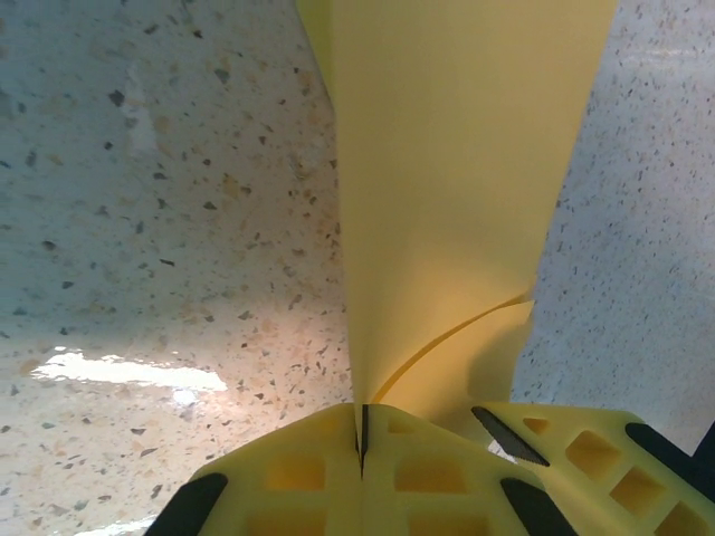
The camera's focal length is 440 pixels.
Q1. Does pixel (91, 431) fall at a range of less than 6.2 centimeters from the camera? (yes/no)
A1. No.

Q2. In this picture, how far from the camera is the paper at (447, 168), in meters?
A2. About 0.123 meters.

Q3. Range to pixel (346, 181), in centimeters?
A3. About 11.1 centimeters.

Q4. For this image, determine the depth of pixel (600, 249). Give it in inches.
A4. About 7.8 inches.

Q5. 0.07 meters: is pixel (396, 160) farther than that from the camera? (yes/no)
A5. Yes.

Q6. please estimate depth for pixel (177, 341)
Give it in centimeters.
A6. About 10.2 centimeters.

